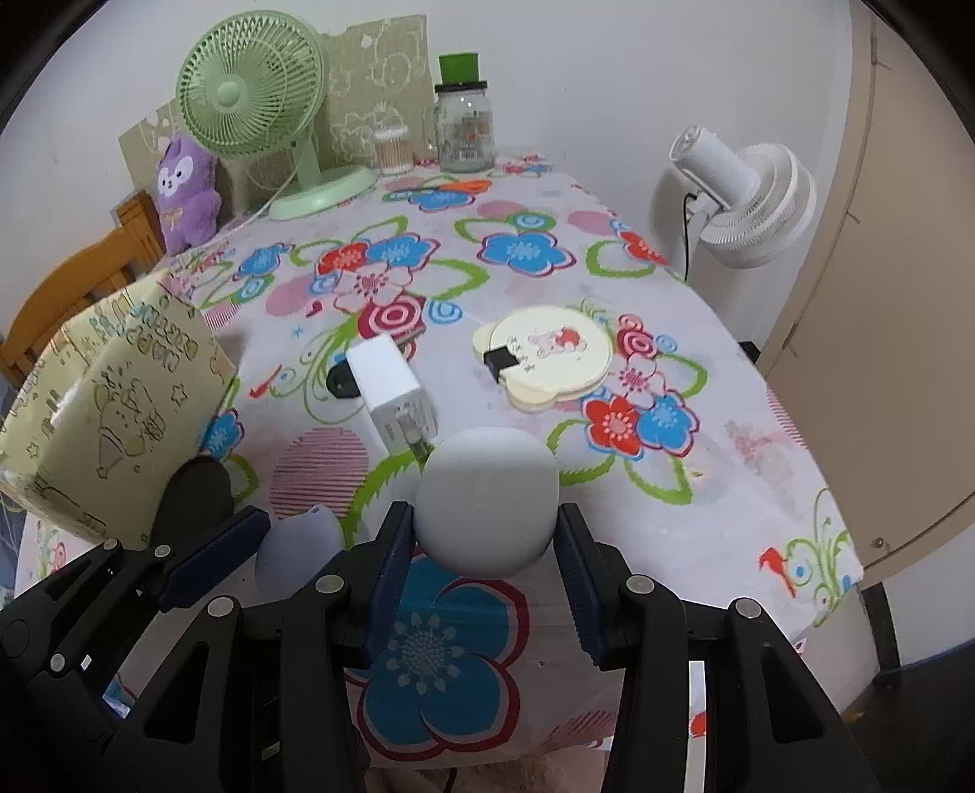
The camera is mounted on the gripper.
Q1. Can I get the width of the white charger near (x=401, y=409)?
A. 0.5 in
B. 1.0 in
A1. B

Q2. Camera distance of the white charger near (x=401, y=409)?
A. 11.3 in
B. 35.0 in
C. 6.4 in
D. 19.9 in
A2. C

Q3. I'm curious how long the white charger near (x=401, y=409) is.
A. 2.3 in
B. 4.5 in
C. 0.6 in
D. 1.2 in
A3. A

